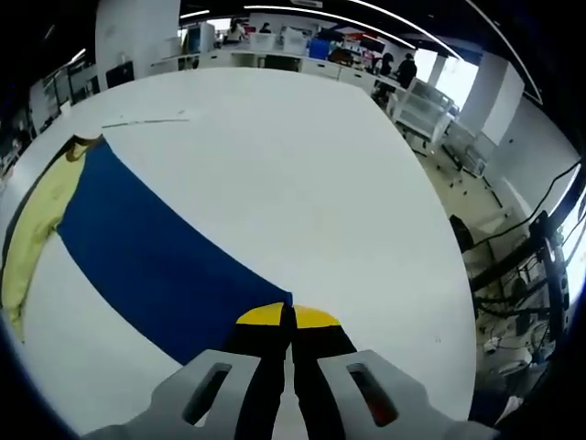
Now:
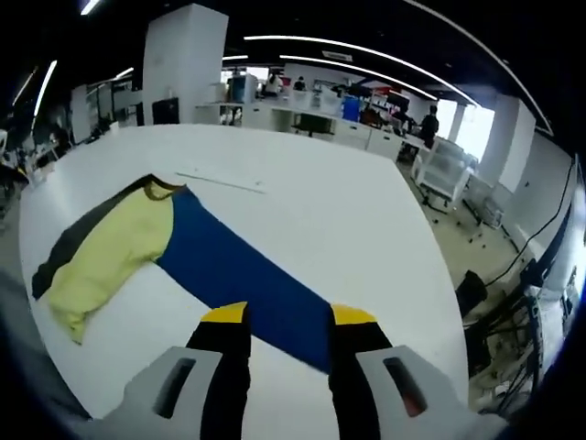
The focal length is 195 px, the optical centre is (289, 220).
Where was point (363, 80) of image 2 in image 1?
[334, 26]
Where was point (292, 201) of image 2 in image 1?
[218, 121]
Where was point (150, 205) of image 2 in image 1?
[68, 168]
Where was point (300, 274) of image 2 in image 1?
[202, 214]
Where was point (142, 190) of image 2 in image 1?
[65, 154]
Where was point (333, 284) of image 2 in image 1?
[256, 227]
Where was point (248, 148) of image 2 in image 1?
[186, 84]
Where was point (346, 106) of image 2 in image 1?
[313, 45]
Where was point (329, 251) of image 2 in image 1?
[256, 175]
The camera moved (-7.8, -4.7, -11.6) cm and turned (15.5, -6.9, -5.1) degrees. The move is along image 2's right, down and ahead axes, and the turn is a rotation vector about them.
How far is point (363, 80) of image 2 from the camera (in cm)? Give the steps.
Match in image 1: (334, 26)
Lens distortion: too large to triangulate
Estimated depth: about 493.3 cm
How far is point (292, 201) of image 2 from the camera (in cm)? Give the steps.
Match in image 1: (218, 121)
Lens distortion: too large to triangulate
Estimated depth: about 44.3 cm
